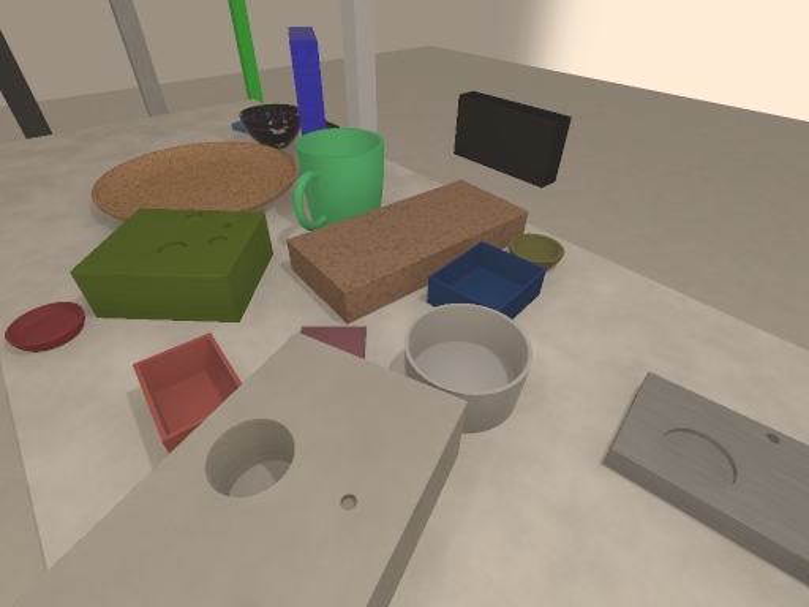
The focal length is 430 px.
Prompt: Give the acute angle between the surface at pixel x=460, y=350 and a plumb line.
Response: approx. 89 deg

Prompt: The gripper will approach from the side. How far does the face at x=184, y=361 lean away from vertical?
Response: approx. 0 deg

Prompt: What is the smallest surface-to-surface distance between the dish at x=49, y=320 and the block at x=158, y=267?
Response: approx. 6 mm

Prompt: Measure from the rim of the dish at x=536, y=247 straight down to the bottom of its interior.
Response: approx. 15 mm

